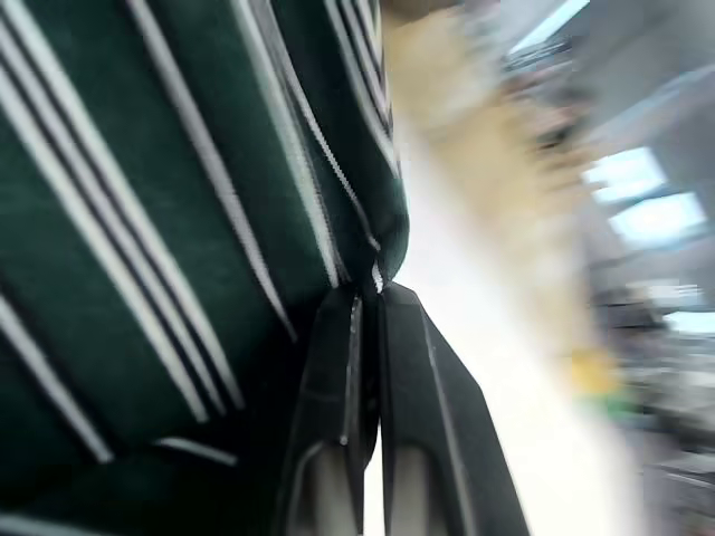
pixel (142, 47) compared to pixel (316, 122), nearer: Pixel (142, 47).
pixel (16, 197) observed depth: 61 mm.
Distance (pixel (275, 281), pixel (107, 55)): 55 mm.
distance camera to pixel (107, 55): 64 mm.
pixel (260, 260) camera range: 81 mm.
